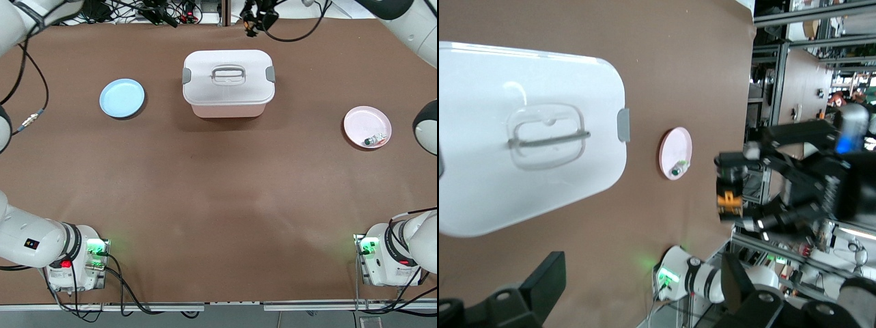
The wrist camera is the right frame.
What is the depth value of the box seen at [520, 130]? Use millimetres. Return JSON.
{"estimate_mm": 363}
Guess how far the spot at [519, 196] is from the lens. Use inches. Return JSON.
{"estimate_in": 14.9}
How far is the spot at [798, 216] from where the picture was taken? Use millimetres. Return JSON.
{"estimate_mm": 289}
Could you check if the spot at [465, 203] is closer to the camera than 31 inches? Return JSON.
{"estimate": true}
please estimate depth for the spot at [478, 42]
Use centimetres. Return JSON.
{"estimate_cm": 43.4}
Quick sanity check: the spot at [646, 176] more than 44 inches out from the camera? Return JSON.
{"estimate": false}
